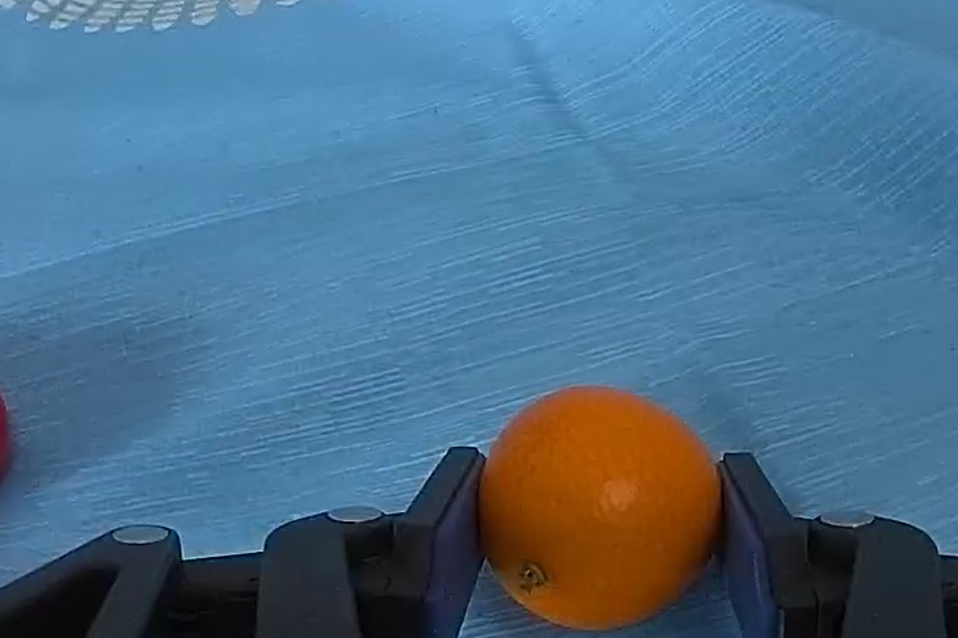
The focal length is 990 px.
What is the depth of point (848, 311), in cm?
19.5
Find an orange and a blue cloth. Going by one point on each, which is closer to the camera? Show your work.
Orange: pixel (599, 506), depth ≈ 12.0 cm
Blue cloth: pixel (746, 177), depth ≈ 22.9 cm
Comparison: 12.0 < 22.9
Answer: orange
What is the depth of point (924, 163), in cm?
21.4
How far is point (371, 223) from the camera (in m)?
0.219
